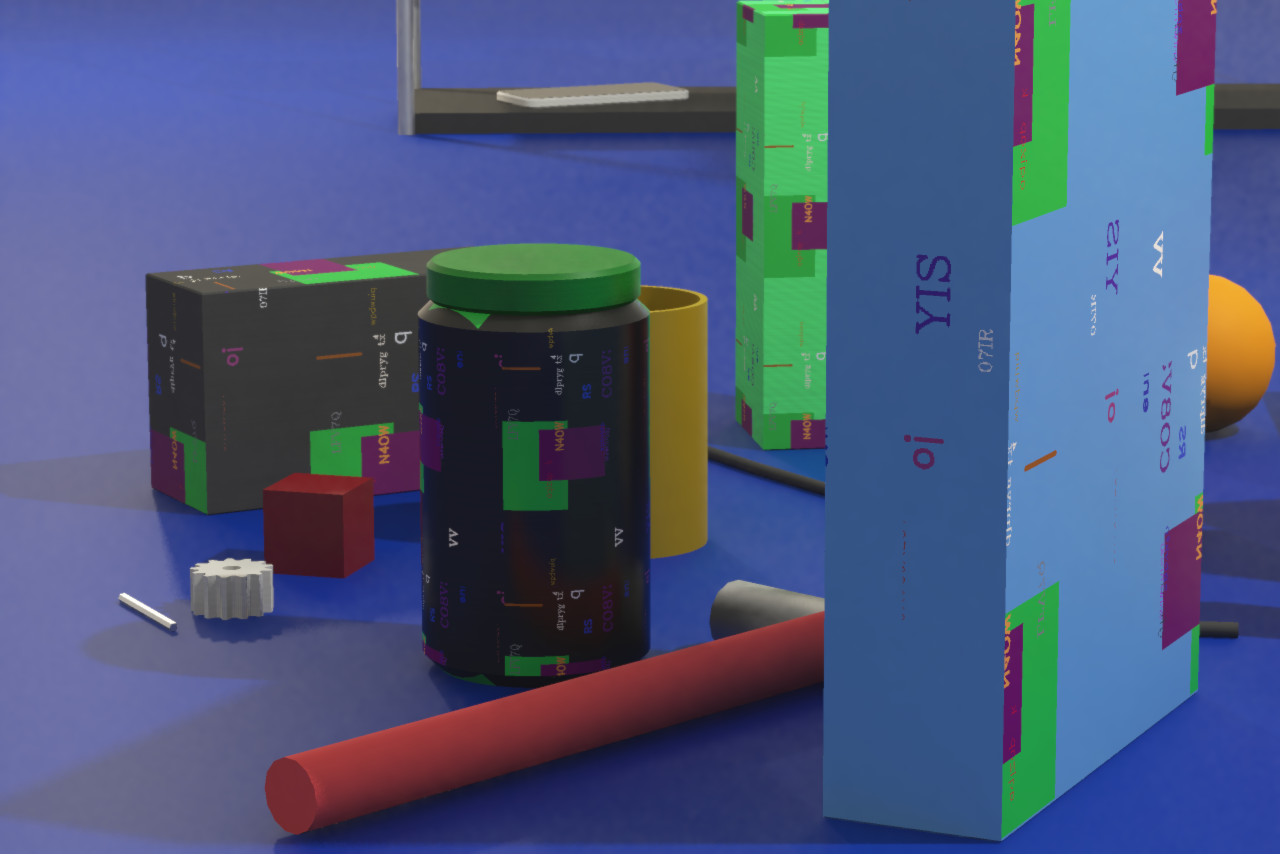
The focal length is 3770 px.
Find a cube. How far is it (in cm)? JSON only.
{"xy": [319, 525], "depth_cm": 153.2}
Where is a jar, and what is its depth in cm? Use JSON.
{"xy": [534, 463], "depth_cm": 134.5}
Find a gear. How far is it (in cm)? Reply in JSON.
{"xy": [231, 589], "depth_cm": 146.8}
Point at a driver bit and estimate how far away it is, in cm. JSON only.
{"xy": [148, 612], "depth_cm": 146.7}
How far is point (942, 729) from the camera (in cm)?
118.5
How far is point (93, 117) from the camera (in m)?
3.144
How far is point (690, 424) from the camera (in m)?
1.568
